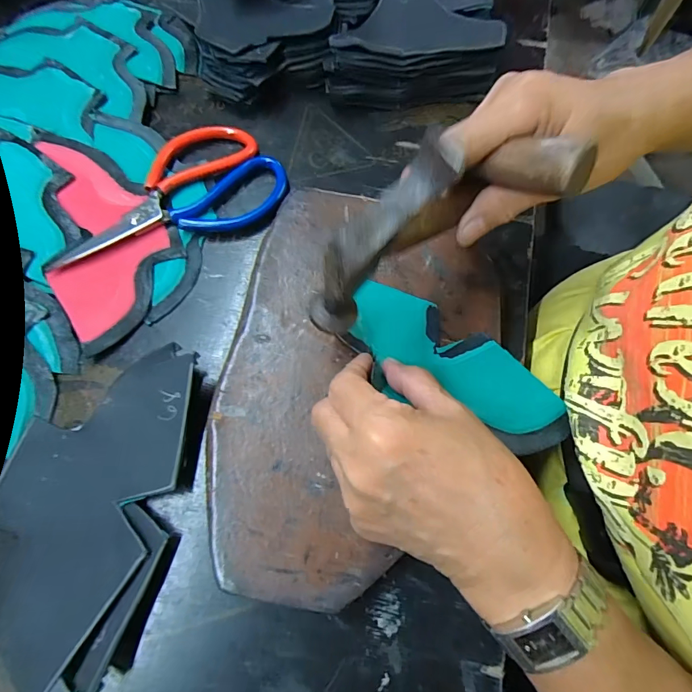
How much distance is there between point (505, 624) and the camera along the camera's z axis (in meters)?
0.18

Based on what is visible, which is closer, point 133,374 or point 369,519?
point 369,519

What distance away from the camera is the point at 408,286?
0.950ft

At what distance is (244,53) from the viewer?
349 mm

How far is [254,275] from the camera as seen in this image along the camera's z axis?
0.29m

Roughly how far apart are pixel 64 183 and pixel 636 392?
1.339 ft

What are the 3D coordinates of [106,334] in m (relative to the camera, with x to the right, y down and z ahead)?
(-0.166, -0.008, 0.287)

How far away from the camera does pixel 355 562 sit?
0.22 metres

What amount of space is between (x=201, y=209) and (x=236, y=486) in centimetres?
21.4

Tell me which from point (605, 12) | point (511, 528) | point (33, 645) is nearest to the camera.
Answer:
point (511, 528)

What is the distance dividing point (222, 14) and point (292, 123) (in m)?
0.11

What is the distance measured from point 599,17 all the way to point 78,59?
1814 mm

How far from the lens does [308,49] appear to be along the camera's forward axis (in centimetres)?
36.2

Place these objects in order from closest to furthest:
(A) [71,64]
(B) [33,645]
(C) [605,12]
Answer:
(B) [33,645], (A) [71,64], (C) [605,12]

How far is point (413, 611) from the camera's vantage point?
0.763 ft

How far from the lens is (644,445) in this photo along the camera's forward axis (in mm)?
196

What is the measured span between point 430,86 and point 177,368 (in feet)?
1.07

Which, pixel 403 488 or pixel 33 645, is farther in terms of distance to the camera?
pixel 33 645

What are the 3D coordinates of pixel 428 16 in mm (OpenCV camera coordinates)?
(73, -292, 367)

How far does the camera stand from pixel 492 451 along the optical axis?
0.19 meters

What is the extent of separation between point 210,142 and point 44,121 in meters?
0.13

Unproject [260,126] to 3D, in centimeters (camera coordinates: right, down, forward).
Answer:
(-7.7, -19.7, 37.1)
